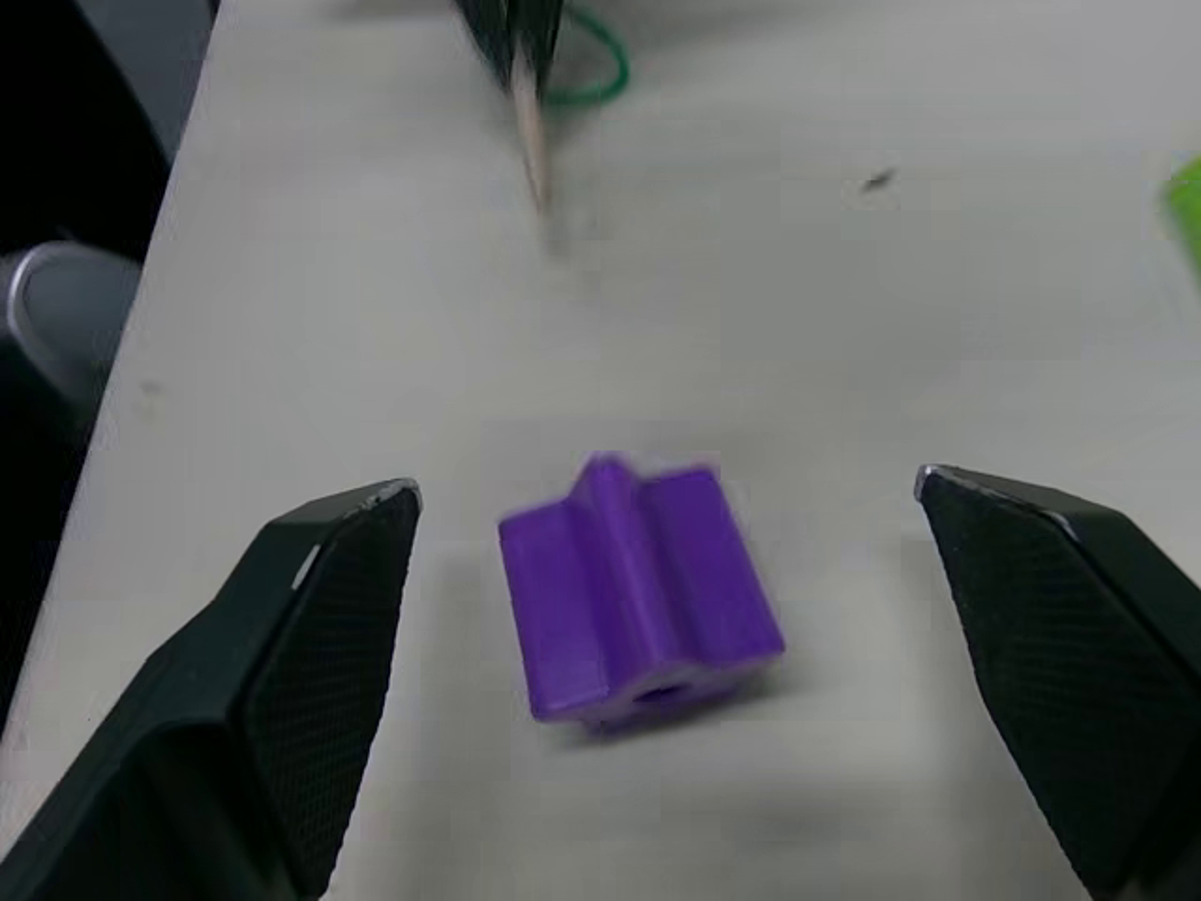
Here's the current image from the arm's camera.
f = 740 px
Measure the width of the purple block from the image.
1.3 inches
